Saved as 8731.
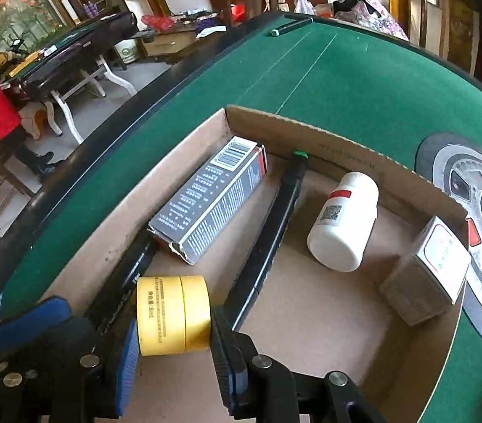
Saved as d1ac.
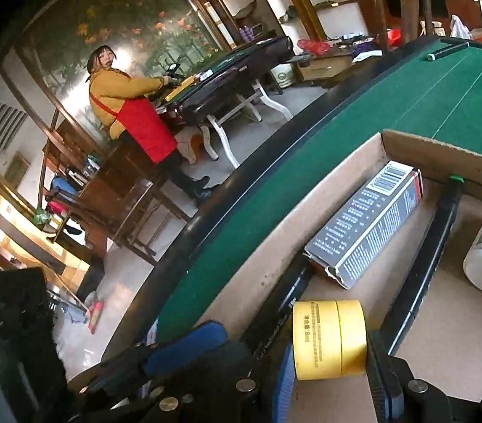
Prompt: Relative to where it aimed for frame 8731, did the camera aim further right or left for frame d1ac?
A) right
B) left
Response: B

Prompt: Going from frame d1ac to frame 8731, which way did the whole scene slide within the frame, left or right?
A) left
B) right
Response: A

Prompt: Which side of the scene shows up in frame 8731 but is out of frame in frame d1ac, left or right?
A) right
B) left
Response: A

